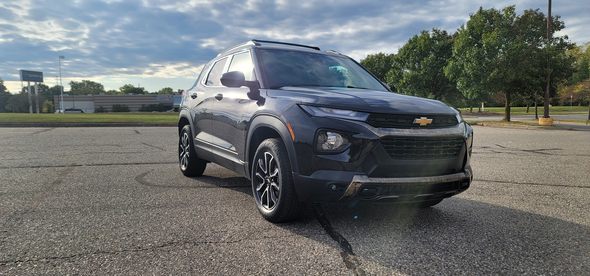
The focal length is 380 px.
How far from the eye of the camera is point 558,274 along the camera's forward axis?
2510mm

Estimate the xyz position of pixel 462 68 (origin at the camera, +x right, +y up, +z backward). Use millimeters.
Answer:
(11469, 4781, -25984)

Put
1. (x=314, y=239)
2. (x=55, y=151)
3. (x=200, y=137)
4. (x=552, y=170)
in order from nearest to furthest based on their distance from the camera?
(x=314, y=239), (x=200, y=137), (x=552, y=170), (x=55, y=151)

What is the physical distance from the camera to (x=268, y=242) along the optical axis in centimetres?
306

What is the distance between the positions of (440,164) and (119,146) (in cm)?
872

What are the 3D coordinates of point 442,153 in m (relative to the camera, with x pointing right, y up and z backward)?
(1.26, -0.14, -3.23)

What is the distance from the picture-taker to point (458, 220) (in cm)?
374

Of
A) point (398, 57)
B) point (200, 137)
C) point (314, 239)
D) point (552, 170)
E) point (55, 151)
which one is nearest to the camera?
point (314, 239)

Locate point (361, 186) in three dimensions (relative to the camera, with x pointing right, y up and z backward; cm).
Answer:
(52, -38, -295)

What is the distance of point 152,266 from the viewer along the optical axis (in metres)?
2.59

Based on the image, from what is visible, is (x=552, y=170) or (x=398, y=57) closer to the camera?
(x=552, y=170)

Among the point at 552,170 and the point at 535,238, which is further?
the point at 552,170

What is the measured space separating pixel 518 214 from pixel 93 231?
4148 mm

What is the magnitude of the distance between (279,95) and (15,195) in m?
3.53

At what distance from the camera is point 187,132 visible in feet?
19.0

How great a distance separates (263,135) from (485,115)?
149 feet

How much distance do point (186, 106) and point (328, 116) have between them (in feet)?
11.7

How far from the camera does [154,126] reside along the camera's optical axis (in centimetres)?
1936

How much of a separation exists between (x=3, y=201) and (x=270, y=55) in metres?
3.46

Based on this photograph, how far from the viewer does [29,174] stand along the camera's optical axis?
19.2 ft

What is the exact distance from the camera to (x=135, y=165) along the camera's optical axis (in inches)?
271

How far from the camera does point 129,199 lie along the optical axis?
4.42 metres

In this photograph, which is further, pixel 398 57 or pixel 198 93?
pixel 398 57
